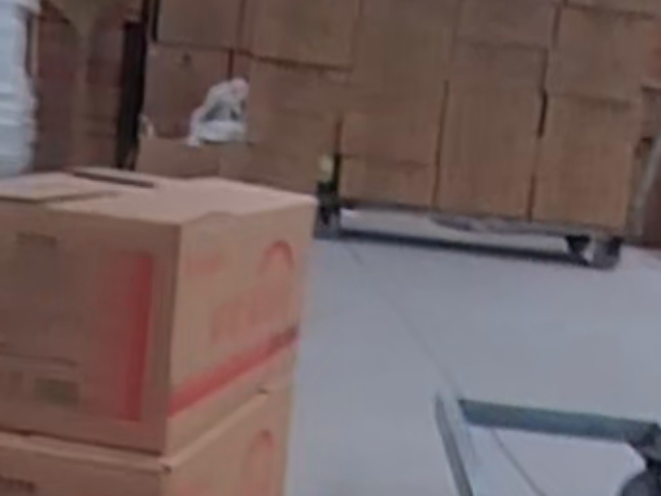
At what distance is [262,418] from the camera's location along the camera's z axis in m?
1.997

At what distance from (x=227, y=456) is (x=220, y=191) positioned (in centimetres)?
40.3

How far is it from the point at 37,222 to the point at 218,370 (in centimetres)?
34.3

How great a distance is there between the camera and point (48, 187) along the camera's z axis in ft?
6.183

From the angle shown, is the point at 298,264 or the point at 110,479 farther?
the point at 298,264

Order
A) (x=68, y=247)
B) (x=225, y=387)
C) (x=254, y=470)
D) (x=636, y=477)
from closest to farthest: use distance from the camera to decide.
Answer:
(x=68, y=247)
(x=225, y=387)
(x=254, y=470)
(x=636, y=477)

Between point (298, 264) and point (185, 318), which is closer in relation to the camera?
point (185, 318)

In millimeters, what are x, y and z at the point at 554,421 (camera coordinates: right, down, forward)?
(443, 345, 2485)

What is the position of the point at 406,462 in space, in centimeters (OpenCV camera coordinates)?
(15.8, 44.8, 261.4)

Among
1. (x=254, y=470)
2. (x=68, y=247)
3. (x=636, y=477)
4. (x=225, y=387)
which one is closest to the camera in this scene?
(x=68, y=247)

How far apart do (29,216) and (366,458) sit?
1.181 m

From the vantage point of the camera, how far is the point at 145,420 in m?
1.610

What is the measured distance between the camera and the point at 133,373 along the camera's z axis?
63.30 inches

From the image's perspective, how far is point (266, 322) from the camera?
196.6cm

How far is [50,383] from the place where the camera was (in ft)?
5.308

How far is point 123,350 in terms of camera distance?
1.606 m

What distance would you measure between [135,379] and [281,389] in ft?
1.638

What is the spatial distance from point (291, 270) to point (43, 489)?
1.977ft

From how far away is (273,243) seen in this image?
1.979 metres

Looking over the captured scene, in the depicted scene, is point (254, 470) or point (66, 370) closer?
point (66, 370)

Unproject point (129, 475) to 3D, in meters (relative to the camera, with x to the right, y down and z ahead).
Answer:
(-0.260, 0.295, 1.615)

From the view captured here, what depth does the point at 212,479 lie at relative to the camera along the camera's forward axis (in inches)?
69.60

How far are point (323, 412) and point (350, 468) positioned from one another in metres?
0.151
